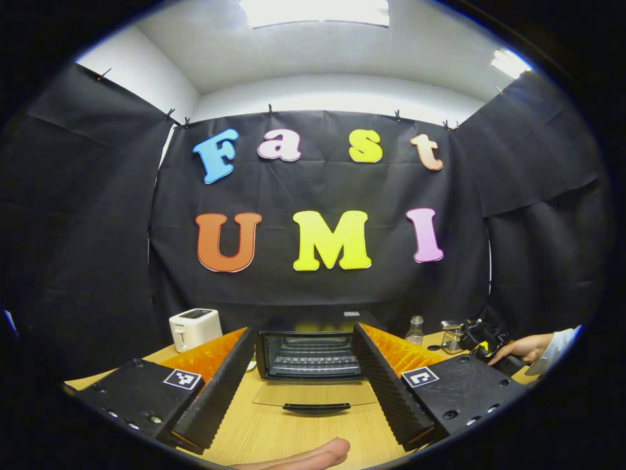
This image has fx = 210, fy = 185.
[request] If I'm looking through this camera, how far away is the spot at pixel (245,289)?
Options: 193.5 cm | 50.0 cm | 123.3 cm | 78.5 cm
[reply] 78.5 cm
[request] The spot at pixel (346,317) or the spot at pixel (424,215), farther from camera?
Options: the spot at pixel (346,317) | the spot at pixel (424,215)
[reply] the spot at pixel (424,215)
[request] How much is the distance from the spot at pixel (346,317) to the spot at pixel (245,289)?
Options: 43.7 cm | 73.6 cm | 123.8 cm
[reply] 43.7 cm
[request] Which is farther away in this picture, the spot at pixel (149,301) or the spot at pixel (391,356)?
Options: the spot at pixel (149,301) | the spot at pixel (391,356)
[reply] the spot at pixel (149,301)
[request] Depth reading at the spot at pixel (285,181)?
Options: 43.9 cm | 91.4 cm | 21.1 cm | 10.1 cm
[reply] 91.4 cm
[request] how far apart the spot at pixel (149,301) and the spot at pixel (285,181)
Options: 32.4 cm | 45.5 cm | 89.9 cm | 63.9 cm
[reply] 89.9 cm
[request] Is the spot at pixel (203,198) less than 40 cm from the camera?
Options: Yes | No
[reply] No
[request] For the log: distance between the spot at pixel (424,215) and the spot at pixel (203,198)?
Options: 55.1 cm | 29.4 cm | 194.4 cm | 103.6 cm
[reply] 103.6 cm
